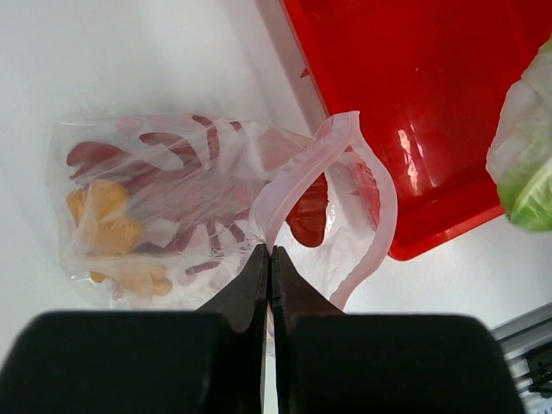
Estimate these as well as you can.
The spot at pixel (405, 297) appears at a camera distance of 425 millimeters.
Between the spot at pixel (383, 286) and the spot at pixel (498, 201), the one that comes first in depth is the spot at pixel (498, 201).
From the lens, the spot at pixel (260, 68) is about 374 millimeters away.
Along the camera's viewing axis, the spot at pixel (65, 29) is 349 millimeters out.
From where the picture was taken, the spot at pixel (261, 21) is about 369 millimeters away.
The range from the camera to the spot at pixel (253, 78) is 374 millimeters.
